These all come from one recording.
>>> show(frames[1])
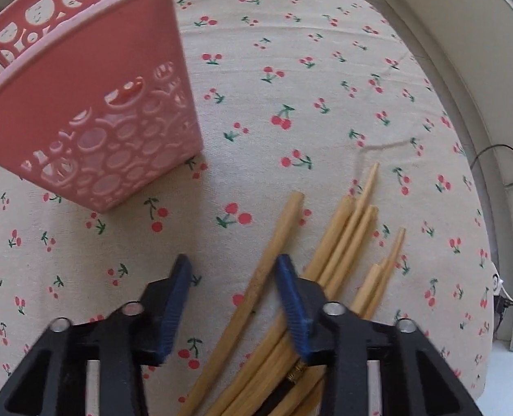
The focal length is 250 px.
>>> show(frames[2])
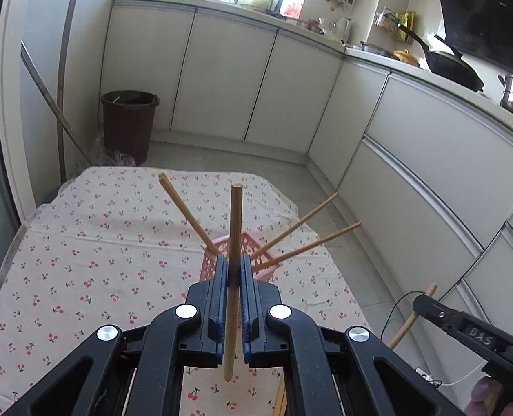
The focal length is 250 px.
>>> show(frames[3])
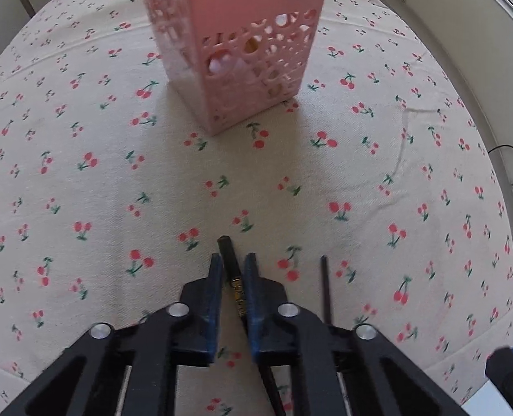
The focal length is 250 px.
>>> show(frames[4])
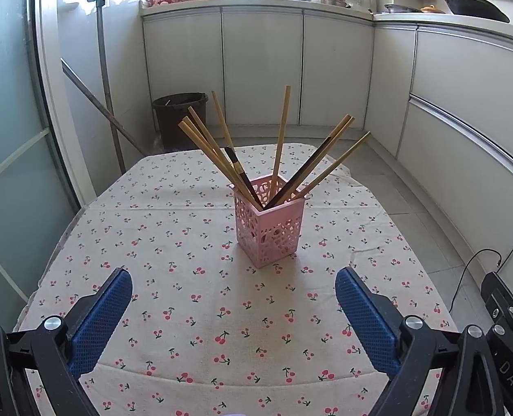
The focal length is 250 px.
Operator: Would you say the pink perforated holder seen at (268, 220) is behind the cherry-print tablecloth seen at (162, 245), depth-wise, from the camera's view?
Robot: Nope.
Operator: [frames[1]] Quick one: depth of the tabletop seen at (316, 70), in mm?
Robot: 154
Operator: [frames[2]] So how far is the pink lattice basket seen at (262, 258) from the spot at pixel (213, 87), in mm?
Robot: 1041
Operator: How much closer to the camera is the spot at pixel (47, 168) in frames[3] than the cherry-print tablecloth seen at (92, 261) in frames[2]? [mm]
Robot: 201
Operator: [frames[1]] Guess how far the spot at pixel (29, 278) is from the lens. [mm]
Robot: 107
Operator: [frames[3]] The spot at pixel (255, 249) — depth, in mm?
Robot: 130
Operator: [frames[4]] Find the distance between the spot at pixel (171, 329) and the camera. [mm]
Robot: 265
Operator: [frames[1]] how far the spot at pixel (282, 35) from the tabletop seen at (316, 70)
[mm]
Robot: 42
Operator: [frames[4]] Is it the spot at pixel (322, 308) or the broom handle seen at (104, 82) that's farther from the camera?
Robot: broom handle seen at (104, 82)
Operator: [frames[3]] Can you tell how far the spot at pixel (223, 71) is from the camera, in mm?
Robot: 100
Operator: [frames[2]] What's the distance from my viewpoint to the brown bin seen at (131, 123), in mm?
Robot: 863
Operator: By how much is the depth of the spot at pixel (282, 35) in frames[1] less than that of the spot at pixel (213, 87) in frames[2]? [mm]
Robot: 959
